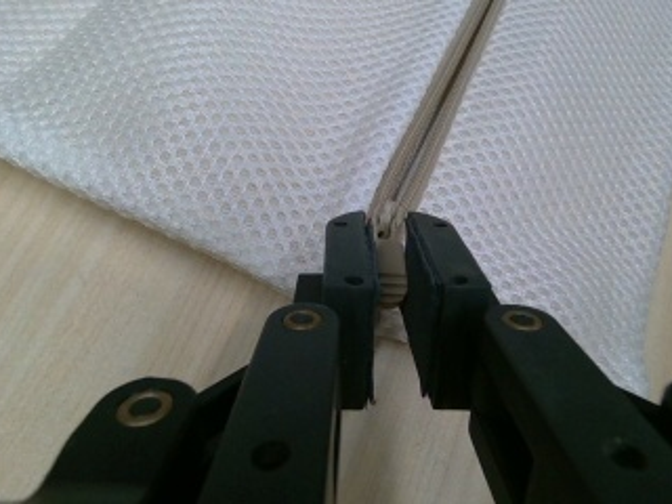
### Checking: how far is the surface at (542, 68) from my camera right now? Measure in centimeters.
16.3 centimeters

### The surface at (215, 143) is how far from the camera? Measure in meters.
0.134 meters

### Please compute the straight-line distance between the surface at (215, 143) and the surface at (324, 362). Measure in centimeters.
9.0 centimeters

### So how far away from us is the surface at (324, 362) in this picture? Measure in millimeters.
65 millimeters

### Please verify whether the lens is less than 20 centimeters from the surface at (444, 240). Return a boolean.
true

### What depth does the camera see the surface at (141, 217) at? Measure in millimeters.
126 millimeters

